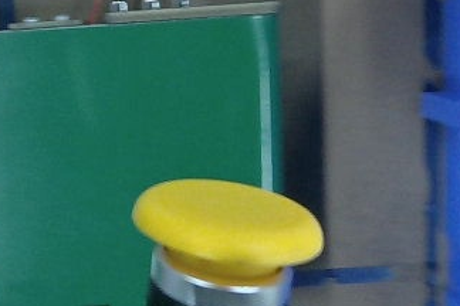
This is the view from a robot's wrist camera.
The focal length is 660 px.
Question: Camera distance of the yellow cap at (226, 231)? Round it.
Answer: Approximately 14 centimeters

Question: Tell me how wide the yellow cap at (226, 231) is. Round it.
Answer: Approximately 4 centimeters

